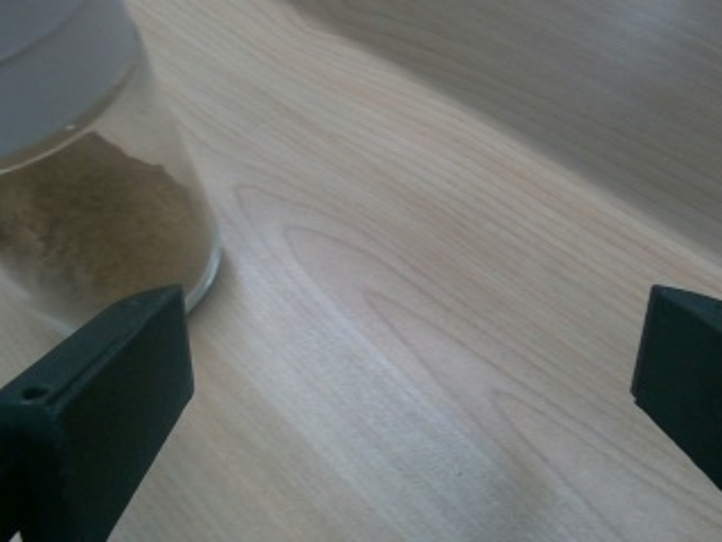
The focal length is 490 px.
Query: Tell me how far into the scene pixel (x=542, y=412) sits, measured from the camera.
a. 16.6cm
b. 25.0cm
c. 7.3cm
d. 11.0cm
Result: a. 16.6cm
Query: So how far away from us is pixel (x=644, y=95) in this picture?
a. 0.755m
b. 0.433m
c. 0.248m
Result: c. 0.248m
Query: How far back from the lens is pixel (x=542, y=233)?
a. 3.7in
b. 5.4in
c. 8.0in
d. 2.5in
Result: c. 8.0in
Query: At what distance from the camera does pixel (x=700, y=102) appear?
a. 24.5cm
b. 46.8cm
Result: a. 24.5cm
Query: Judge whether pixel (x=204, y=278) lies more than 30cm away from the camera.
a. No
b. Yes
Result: a. No
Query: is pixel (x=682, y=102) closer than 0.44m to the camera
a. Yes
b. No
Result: a. Yes
